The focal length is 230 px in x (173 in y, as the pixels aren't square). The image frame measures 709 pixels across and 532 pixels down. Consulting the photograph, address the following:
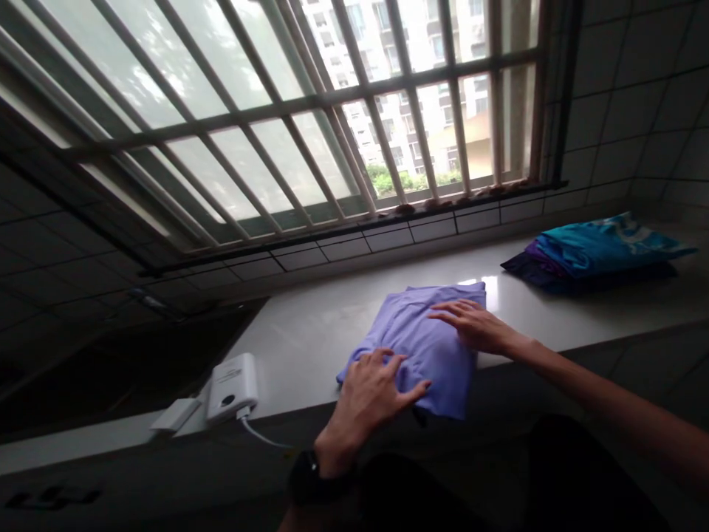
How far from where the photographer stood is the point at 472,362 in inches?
13.04

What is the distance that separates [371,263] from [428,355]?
440 millimetres

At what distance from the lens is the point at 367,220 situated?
2.388 ft

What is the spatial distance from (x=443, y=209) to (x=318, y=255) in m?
0.45

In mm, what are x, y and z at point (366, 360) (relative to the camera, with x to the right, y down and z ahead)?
(18, 182, 338)

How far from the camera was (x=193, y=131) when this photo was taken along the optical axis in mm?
640

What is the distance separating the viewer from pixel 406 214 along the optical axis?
701mm

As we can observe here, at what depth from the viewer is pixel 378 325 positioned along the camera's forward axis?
490 mm

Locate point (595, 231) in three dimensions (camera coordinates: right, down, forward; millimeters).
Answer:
(482, -96, 371)

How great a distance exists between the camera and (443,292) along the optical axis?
1.681 ft

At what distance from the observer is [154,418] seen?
1.581 ft

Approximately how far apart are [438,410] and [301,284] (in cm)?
60.3

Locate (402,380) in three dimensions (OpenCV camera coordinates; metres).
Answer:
(0.073, 0.236, 0.344)

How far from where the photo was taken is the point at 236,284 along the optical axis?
0.88 m

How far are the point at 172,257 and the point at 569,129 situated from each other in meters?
1.22

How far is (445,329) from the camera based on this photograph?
409mm
